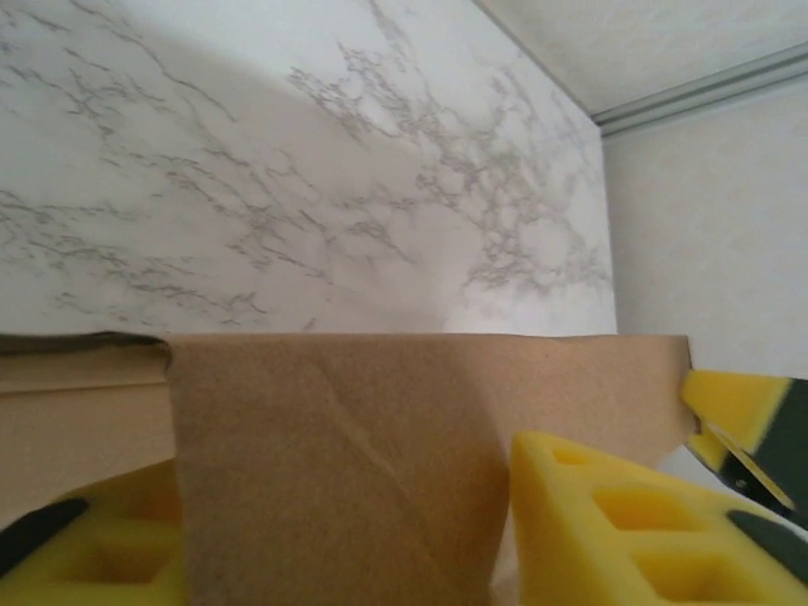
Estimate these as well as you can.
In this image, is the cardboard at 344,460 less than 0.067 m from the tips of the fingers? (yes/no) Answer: yes
